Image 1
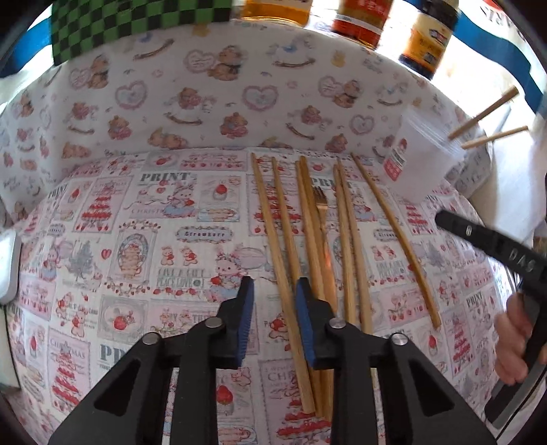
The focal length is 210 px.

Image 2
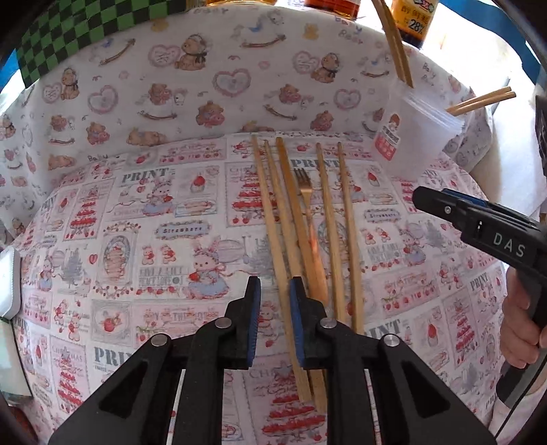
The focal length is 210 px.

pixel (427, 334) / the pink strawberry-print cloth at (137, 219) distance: 25.8cm.
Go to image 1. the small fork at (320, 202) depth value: 18.7cm.
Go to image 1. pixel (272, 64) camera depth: 15.2cm.
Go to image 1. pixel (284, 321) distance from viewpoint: 12.9cm.
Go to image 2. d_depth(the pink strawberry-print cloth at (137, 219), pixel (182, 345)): 8.2cm.
